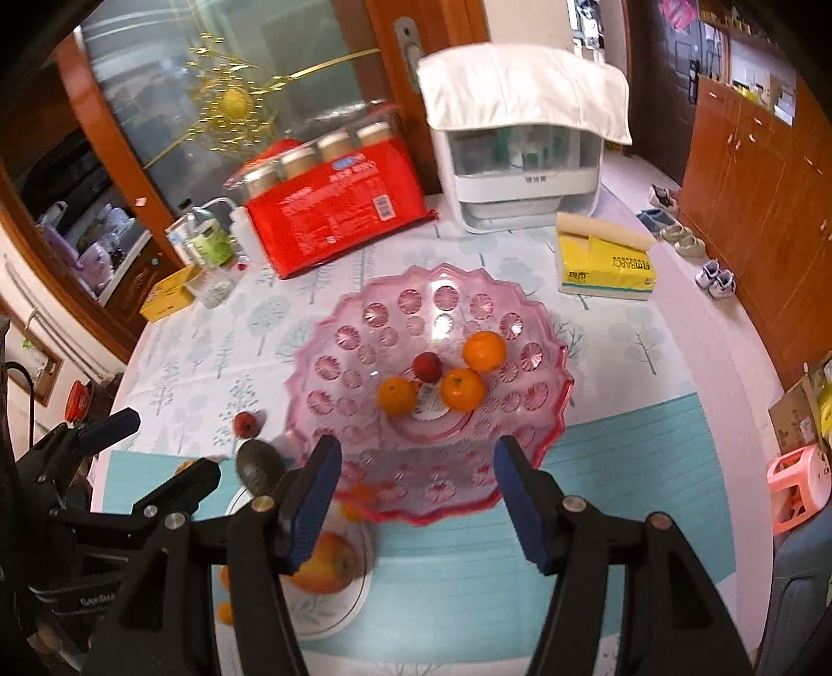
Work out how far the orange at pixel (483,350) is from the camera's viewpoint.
The depth is 0.305 m.
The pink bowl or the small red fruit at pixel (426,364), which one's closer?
That would be the pink bowl.
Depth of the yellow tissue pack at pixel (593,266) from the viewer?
About 0.341 m.
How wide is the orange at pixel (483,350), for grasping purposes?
I'd say 0.044 m.
